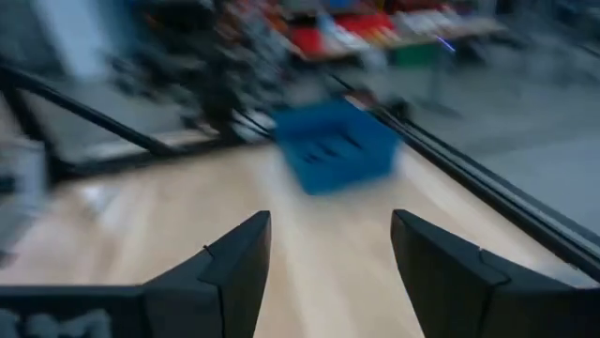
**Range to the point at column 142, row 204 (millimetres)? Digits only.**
526

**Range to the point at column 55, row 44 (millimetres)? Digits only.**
3925

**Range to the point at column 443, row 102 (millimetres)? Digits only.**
2982

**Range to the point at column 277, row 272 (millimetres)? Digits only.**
363

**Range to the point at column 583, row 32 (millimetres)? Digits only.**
2966

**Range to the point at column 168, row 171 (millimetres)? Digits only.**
620

